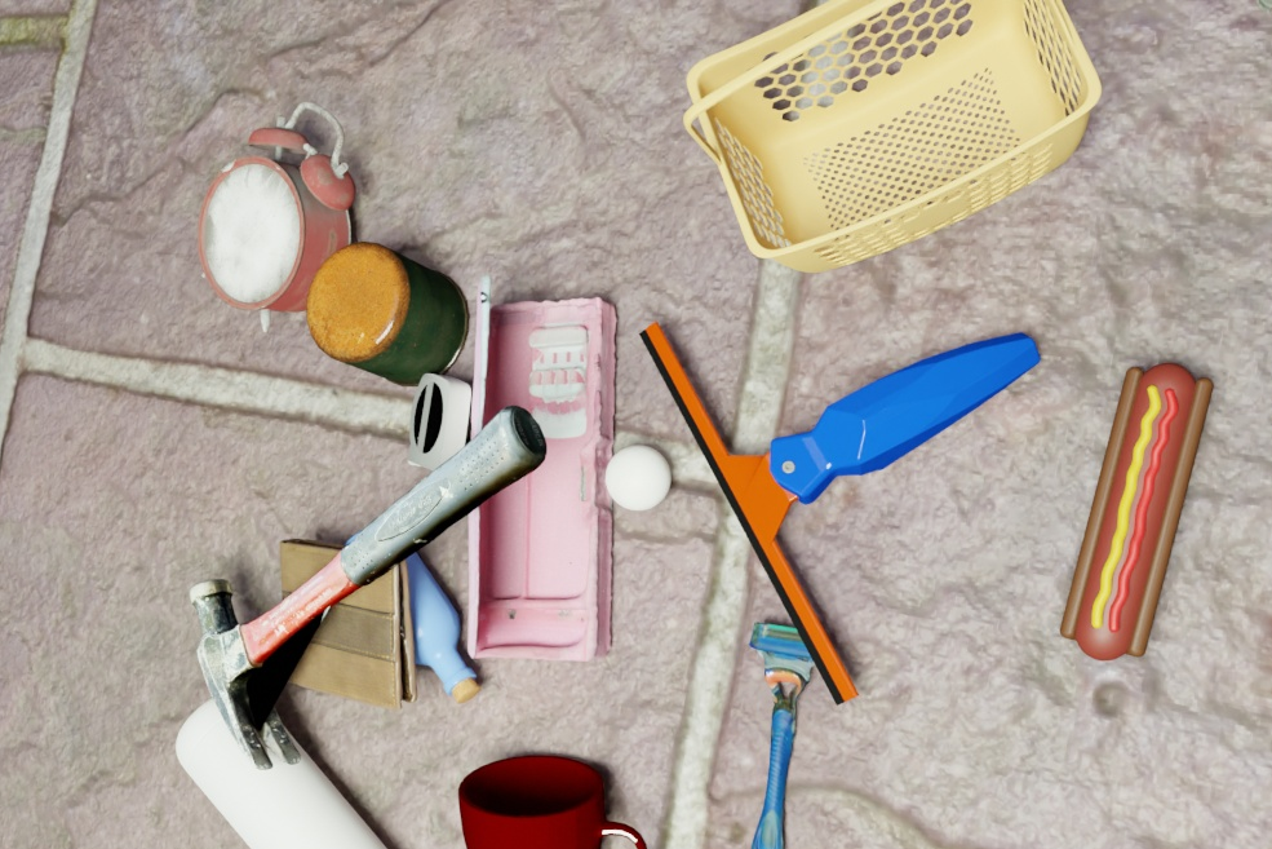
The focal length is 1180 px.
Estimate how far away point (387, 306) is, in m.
0.770
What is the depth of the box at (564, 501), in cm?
73.0
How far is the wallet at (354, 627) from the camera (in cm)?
77.5
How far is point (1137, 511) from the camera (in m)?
0.582
